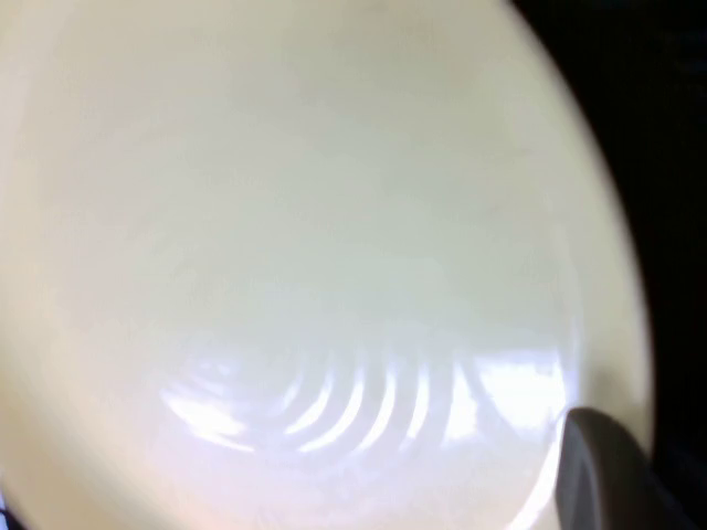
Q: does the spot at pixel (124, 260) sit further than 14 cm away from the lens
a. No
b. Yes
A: b
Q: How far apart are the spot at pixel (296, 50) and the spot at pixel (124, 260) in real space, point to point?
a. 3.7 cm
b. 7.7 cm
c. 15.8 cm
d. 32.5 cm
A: b
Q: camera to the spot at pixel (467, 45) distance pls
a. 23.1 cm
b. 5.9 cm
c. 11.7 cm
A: c
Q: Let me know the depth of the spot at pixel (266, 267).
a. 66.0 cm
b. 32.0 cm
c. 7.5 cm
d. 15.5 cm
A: d
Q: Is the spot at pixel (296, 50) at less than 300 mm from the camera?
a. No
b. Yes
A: b
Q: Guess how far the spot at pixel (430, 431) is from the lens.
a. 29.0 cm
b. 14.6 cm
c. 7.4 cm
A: b
